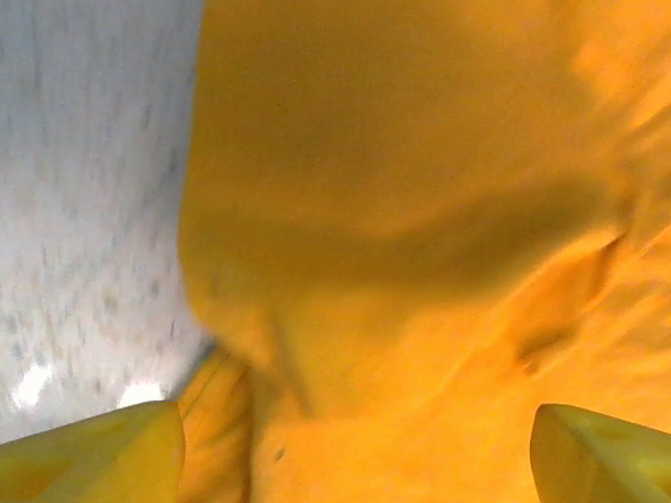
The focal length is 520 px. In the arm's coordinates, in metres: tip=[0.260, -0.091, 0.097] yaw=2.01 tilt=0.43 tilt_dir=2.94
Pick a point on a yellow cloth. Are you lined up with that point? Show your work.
Yellow cloth: at (457, 119)
Where the gripper would land: (301, 328)
Error right in the picture ≈ 0.054 m
Error up in the picture ≈ 0.064 m
Picture right, in the arm's axes = (cos(yaw), sin(yaw)) = (cos(2.01), sin(2.01)) = (-0.425, 0.905)
Picture up, in the arm's axes = (-sin(yaw), cos(yaw)) = (-0.905, -0.425)
Move = error right · picture right + error up · picture up = 0.054 · (-0.425, 0.905) + 0.064 · (-0.905, -0.425) = (-0.081, 0.022) m
Target = tip + move = (0.260, -0.091) + (-0.081, 0.022) = (0.179, -0.069) m
Distance to move = √((-0.081)² + 0.022²) = 0.084 m
Lined up (within 0.02 m)? 0.084 ≥ 0.02, so no
